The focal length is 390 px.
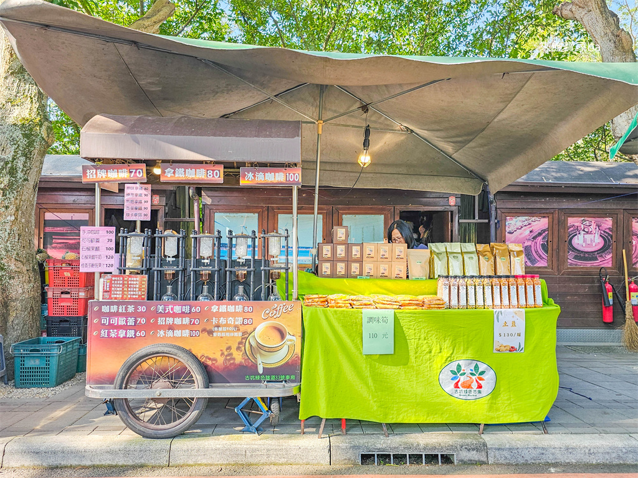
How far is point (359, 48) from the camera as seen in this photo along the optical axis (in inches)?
535

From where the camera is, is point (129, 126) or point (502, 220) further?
point (502, 220)

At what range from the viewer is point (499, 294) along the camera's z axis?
4.04 meters

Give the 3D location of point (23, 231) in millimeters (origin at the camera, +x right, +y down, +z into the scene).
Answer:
(-4116, -109, 5477)

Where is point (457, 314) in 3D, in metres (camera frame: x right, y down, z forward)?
(1.35, 0.74, 3.82)

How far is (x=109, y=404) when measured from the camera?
3.99 m

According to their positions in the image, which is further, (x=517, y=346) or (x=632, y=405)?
(x=632, y=405)

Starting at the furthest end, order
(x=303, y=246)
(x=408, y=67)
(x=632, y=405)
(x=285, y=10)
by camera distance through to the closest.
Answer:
(x=285, y=10), (x=303, y=246), (x=632, y=405), (x=408, y=67)

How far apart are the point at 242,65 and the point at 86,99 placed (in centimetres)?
206

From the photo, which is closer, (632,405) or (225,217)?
(632,405)

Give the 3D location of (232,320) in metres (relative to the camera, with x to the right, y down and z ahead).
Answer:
(-0.81, 0.77, 3.67)

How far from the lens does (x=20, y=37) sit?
3.45 m

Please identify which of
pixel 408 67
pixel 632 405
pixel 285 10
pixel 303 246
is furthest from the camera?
pixel 285 10

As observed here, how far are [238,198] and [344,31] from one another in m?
8.30

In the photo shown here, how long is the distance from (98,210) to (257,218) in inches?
166

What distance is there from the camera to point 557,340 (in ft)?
27.4

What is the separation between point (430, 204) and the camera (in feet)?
26.7

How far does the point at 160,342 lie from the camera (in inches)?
144

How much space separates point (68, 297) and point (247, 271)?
12.5ft

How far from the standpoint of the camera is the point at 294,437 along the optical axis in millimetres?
3684

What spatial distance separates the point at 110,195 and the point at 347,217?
4846mm

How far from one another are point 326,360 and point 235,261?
1356 millimetres

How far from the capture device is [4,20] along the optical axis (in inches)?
126
